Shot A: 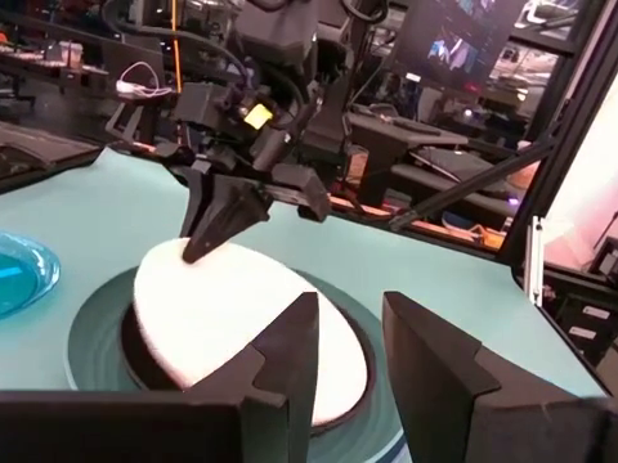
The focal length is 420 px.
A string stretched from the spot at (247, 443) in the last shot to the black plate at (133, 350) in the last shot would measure 0.269 m.
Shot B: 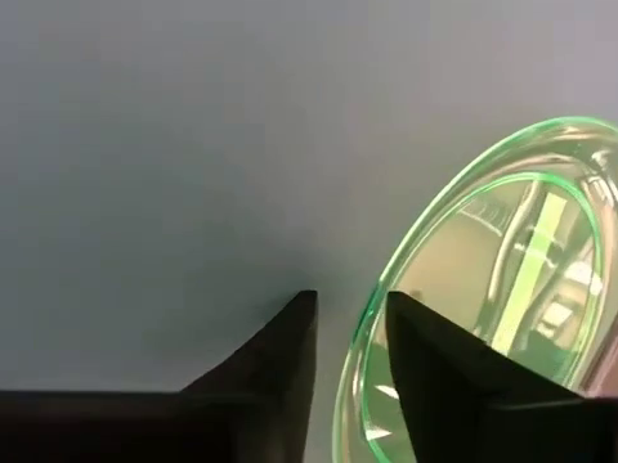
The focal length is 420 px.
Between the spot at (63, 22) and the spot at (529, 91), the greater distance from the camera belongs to the spot at (529, 91).
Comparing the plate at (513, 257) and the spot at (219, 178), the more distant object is the plate at (513, 257).
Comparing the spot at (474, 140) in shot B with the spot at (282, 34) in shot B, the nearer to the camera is the spot at (282, 34) in shot B.
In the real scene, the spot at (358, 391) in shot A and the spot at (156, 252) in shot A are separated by 0.188 m, point to point.
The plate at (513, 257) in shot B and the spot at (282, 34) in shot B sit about 0.111 m from each other.
